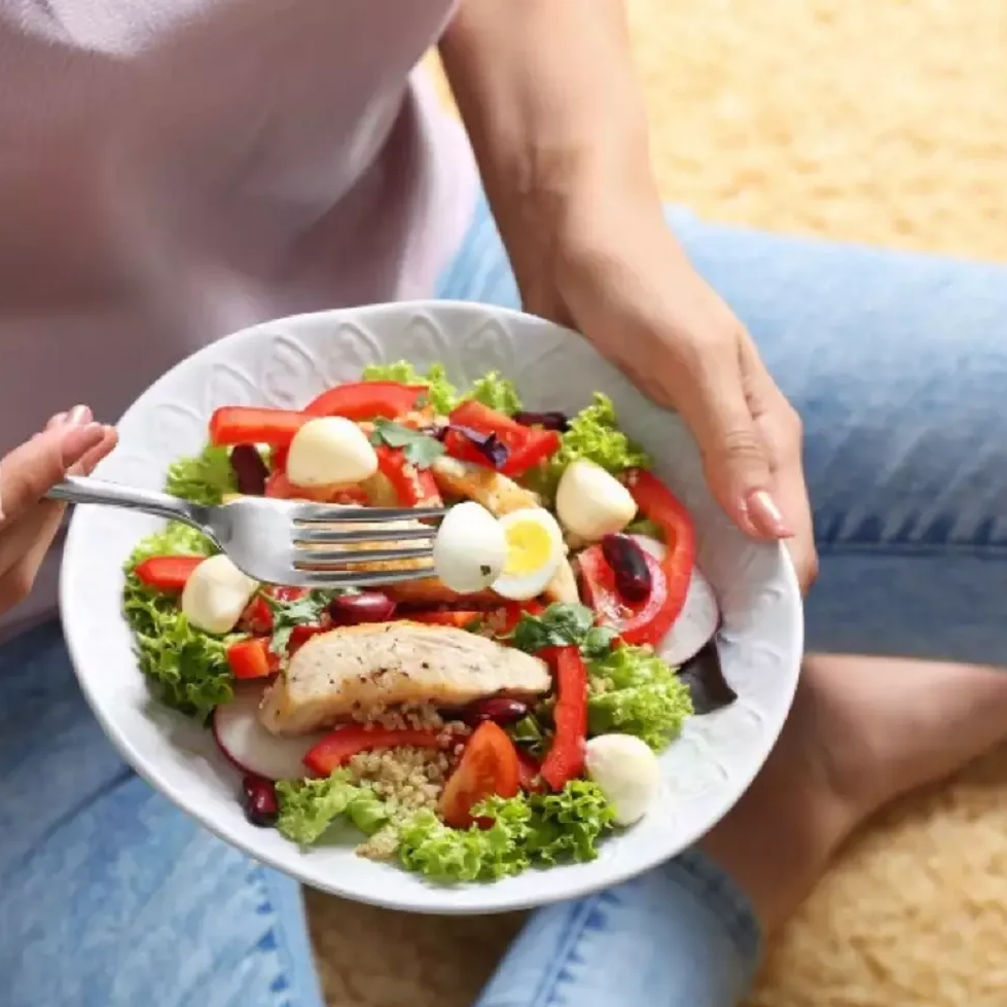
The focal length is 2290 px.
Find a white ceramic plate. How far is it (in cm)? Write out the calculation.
Pixel: (541, 388)
Opposite edges: (78, 511), (788, 696)
Span in the image = sqrt((788 - 78)^2 + (696 - 511)^2) = 734 px
Physical span ≈ 20.5 cm
Depth = focal length * physical span / span in the image = 2290 * 20.5 / 734 = 64.0 cm
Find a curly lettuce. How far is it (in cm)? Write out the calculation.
Pixel: (173, 636)
Opposite edges: (149, 536), (199, 721)
Span in the image = sqrt((199 - 149)^2 + (721 - 536)^2) = 192 px
Physical span ≈ 5.2 cm
Depth = focal length * physical span / span in the image = 2290 * 5.2 / 192 = 62.0 cm
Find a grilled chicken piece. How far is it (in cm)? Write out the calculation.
Pixel: (393, 675)
Opposite edges: (270, 690), (538, 659)
Span in the image = sqrt((538 - 270)^2 + (690 - 659)^2) = 270 px
Physical span ≈ 7.2 cm
Depth = focal length * physical span / span in the image = 2290 * 7.2 / 270 = 61.1 cm
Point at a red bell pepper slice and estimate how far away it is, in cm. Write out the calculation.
Pixel: (661, 571)
Opposite edges: (627, 641), (668, 488)
Span in the image = sqrt((668 - 627)^2 + (641 - 488)^2) = 158 px
Physical span ≈ 4.5 cm
Depth = focal length * physical span / span in the image = 2290 * 4.5 / 158 = 65.2 cm
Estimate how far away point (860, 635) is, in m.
0.746
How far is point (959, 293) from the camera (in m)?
0.733
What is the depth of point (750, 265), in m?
0.752
